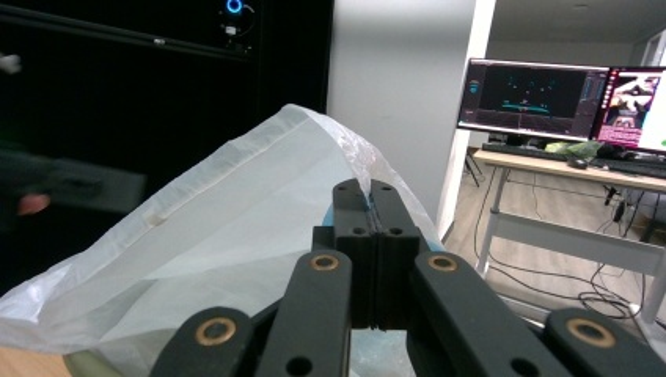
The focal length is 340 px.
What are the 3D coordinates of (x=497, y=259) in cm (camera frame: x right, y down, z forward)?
(105.2, 45.0, 215.5)

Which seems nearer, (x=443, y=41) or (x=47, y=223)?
(x=47, y=223)

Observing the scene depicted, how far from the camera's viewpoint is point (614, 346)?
0.05 metres

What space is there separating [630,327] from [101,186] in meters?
2.17

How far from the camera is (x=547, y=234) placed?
173.6 cm

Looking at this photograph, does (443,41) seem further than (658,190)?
Yes

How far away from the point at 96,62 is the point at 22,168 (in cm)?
107.2

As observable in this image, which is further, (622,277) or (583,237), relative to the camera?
(622,277)

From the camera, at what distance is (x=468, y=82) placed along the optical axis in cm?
174.0

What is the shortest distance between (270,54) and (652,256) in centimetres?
198.1

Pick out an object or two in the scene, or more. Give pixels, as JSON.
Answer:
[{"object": "bag", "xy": [237, 228]}]

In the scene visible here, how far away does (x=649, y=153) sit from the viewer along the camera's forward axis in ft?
4.77

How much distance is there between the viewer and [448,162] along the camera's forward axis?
1.80 metres

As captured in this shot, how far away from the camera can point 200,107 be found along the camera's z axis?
1.40m

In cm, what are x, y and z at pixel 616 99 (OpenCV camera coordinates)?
(126.4, -39.6, 149.9)

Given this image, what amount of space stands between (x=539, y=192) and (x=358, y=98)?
304.3 cm

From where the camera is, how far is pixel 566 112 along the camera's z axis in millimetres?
1604

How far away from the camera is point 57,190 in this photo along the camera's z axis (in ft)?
0.65
